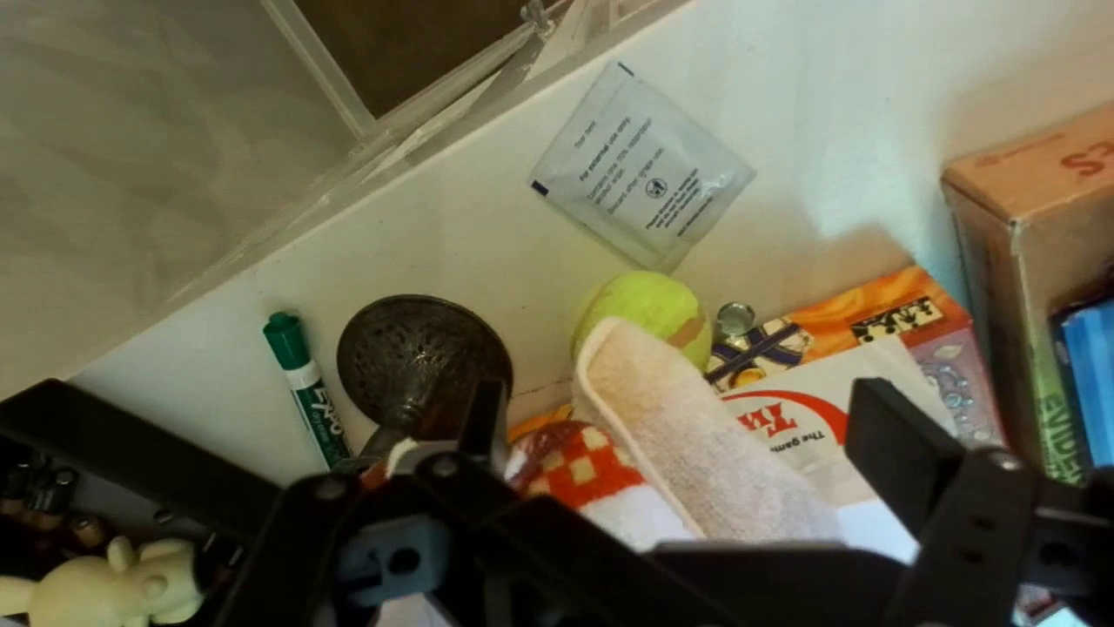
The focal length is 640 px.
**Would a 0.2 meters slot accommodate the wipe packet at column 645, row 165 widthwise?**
yes

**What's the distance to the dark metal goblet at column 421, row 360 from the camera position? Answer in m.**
about 0.317 meters

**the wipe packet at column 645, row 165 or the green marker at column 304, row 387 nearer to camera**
the wipe packet

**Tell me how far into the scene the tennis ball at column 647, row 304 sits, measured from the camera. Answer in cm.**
about 25.4 centimeters

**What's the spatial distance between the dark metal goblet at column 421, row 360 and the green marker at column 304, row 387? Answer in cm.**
about 6.6 centimeters

